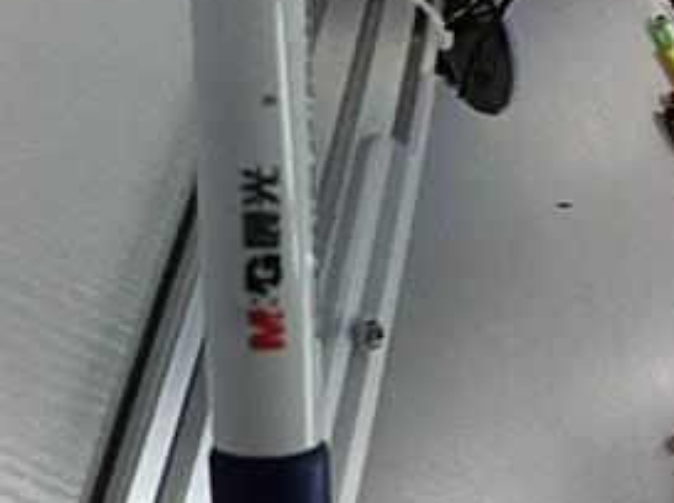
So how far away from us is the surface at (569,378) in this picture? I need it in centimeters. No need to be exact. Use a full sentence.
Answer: The z-distance from the camera to the surface at (569,378) is 41 cm.
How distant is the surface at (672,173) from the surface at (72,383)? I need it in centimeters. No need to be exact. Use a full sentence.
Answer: The straight-line distance between the surface at (72,383) and the surface at (672,173) is 52 cm.
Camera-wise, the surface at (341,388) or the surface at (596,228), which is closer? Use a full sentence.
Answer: Of the surface at (596,228) and the surface at (341,388), the one nearer the lens is the surface at (341,388).
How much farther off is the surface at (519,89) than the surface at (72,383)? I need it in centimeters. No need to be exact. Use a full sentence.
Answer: Seen from the camera, the surface at (519,89) lies further off than the surface at (72,383) by about 21 cm.
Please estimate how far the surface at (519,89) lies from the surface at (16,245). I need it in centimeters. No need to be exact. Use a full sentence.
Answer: The direct distance between the surface at (519,89) and the surface at (16,245) works out to 30 cm.
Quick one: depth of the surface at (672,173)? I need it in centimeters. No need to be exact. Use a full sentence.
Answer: Seen from the camera, the surface at (672,173) lies at a depth of 61 cm.
